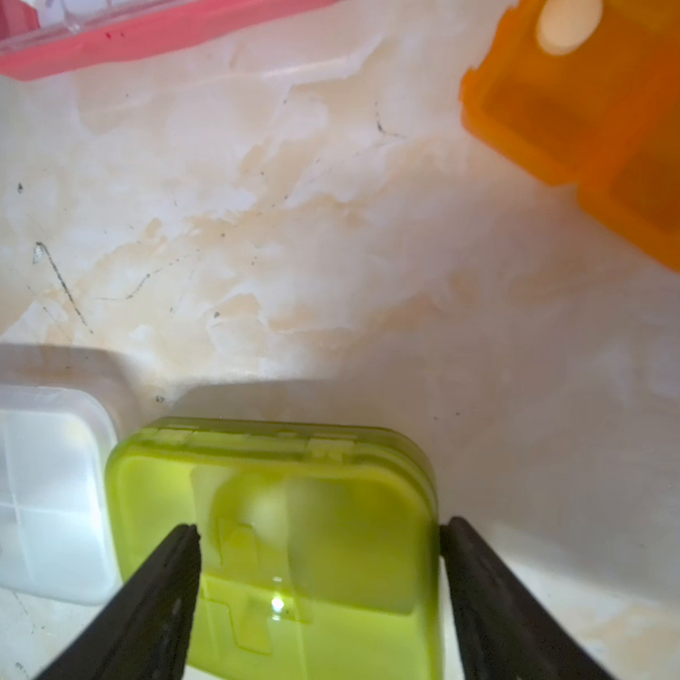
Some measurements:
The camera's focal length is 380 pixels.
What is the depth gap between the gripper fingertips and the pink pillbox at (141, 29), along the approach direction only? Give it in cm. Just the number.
5.9

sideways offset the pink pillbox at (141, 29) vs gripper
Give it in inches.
left 1.9

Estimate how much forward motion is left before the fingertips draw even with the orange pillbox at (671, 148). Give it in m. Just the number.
0.020

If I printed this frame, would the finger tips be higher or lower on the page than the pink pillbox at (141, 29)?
lower

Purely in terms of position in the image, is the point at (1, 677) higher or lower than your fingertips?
lower

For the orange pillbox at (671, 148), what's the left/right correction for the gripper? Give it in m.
right 0.068

